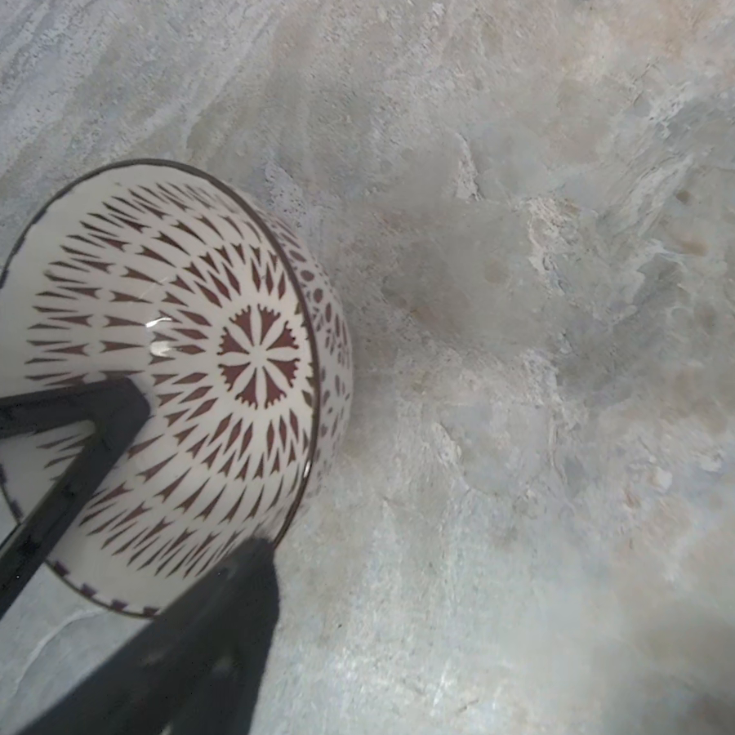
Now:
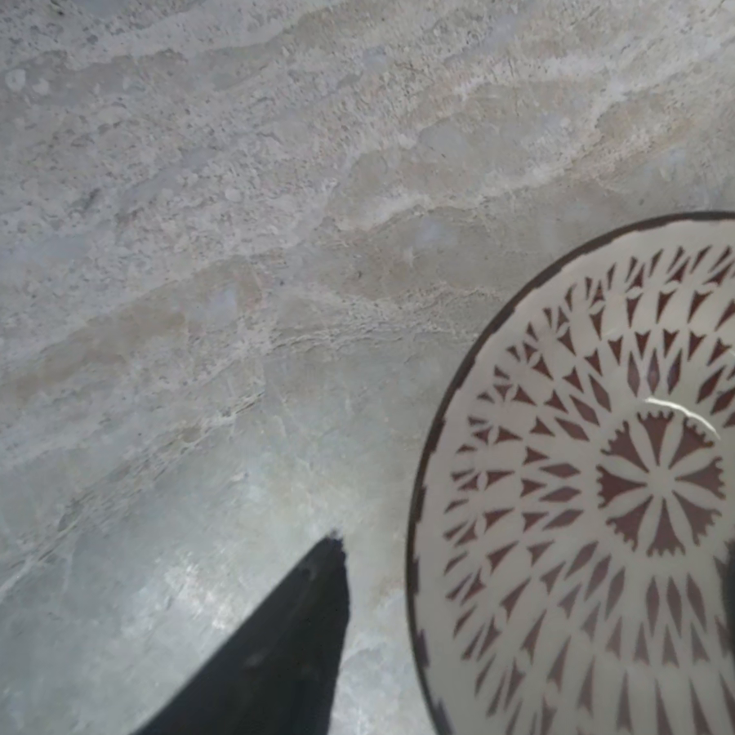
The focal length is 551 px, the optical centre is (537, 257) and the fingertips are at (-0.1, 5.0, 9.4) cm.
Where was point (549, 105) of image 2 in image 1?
[154, 151]
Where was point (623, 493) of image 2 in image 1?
[240, 374]
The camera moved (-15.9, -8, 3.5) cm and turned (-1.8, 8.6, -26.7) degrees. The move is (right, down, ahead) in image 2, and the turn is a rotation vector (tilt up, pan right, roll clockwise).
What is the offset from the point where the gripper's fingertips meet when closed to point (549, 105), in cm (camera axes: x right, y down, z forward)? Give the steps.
Match in image 1: (154, 151)
Lens distortion: small
Corrected for the turn = (154, 151) rotated by (1.8, -8.6, 26.7) degrees = (123, -83)
Parallax in x = 123 - 549 = -426 px
Pixels from centre = 123 - 537 = -414 px
Depth = (focal length * move right - pixels from centre * move ahead) / parallax = (551 * (-15.9) - (-414) * 3.5) / (-426) = (-8760.9 - (-1449)) / (-426) = -7311.9 / (-426) = 17.2 cm
Right of the camera: about 0.4 cm
Down from the camera: about -4.5 cm
From the fingertips = (right, down, depth) - fingertips = (0.4, -4.5, 17.2) - (-0.1, 5.0, 9.4) = (0.5, -9.5, 7.8) cm
Between the fingers? no
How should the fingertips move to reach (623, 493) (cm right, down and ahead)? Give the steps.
Match in image 1: (240, 374)
Lens distortion: small
Corrected for the turn = (240, 374) rotated by (1.8, -8.6, 26.7) degrees = (106, 187)
Parallax in x = 106 - 623 = -517 px
Pixels from centre = 106 - 537 = -431 px
Depth = (focal length * move right - pixels from centre * move ahead) / parallax = (551 * (-15.9) - (-431) * 3.5) / (-517) = (-8760.9 - (-1508.5)) / (-517) = -7252.4 / (-517) = 14.0 cm
Right of the camera: about 2.2 cm
Down from the camera: about 5.6 cm
From the fingertips = (right, down, depth) - fingertips = (2.2, 5.6, 14.0) - (-0.1, 5.0, 9.4) = (2.3, 0.6, 4.6) cm
Between the fingers? no
